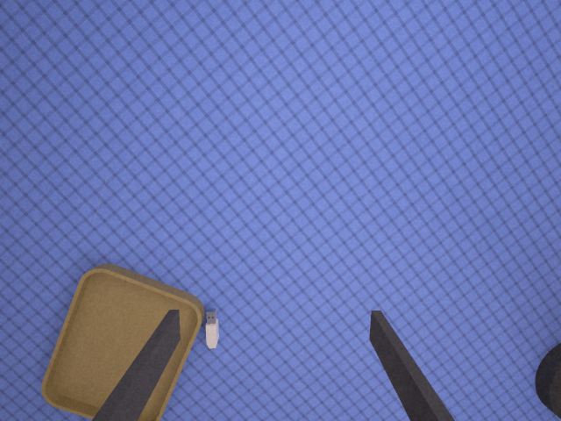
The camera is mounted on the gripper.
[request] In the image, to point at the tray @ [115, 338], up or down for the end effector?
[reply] down
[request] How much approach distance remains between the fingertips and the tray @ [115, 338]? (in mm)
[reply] 144
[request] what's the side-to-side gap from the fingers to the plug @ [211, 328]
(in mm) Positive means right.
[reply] -60
